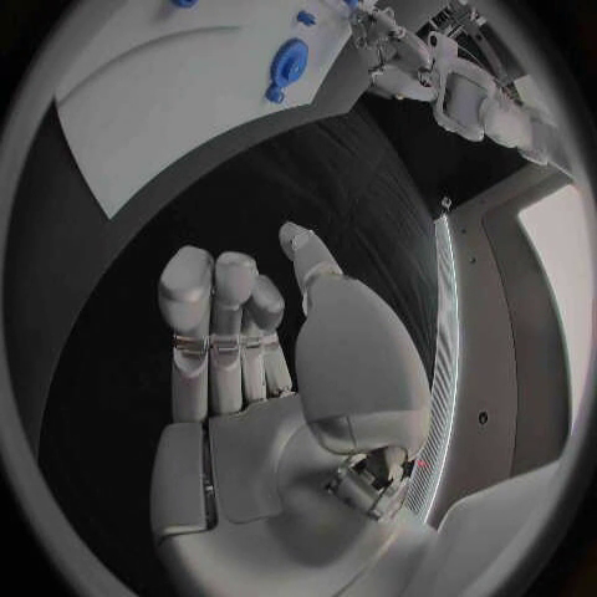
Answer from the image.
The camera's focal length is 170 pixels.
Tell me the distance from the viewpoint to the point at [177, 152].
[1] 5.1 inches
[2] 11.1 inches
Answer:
1
